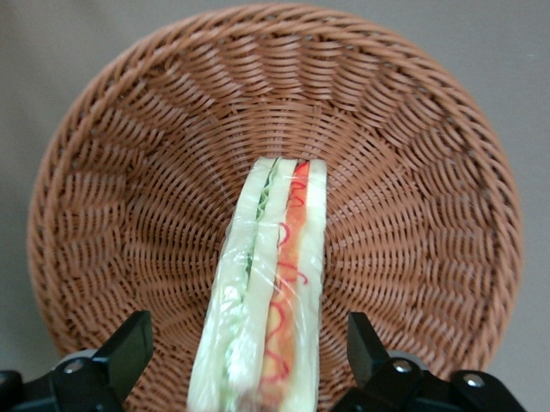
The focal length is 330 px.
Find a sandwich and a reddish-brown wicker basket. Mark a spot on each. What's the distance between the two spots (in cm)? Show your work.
Sandwich: at (275, 275), depth ≈ 16.1 cm
Reddish-brown wicker basket: at (129, 172), depth ≈ 22.9 cm
Difference across the image ≈ 11.6 cm
Depth difference = 22.9 − 16.1 = 6.8 cm
Straight-line distance = √(difference across the image² + depth difference²) = √(11.6² + 6.8²) = 13.4 cm
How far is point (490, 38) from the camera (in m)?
0.22
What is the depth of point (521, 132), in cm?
23.3
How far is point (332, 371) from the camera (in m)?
0.25
